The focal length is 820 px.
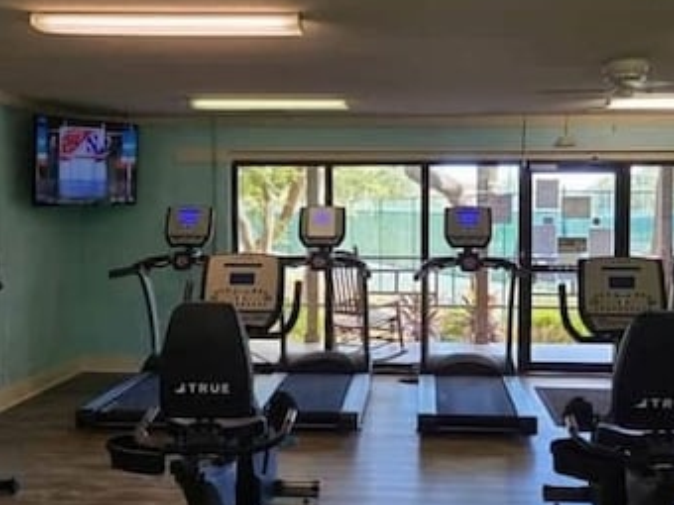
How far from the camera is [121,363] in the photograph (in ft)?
27.4

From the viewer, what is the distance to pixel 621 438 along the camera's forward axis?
3.37 m

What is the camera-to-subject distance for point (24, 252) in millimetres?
7248

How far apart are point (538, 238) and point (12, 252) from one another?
482 centimetres

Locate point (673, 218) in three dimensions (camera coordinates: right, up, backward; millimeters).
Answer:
(3305, 332, -7943)

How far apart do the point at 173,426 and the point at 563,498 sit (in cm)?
214

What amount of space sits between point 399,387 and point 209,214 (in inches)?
90.2

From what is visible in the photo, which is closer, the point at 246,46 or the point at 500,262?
the point at 246,46

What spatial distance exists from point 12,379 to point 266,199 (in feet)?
9.43

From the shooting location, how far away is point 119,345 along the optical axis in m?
8.37

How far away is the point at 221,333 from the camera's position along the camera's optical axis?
3437 mm

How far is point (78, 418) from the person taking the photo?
6184mm

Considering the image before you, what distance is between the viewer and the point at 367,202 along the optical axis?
8.27 meters

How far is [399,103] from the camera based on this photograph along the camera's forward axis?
23.2 ft

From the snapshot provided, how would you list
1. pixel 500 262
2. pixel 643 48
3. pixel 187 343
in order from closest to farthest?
pixel 187 343, pixel 643 48, pixel 500 262

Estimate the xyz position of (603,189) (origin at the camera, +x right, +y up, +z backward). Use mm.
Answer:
(2629, 626, -7985)

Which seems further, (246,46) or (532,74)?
(532,74)

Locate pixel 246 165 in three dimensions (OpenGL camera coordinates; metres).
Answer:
(-0.90, 0.88, -8.32)

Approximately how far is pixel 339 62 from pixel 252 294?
1.56 m

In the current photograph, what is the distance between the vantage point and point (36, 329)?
7495mm

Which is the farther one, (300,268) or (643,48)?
(300,268)

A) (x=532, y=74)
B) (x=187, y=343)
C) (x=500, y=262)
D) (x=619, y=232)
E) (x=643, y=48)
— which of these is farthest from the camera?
(x=619, y=232)

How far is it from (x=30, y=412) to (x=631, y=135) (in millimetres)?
5873
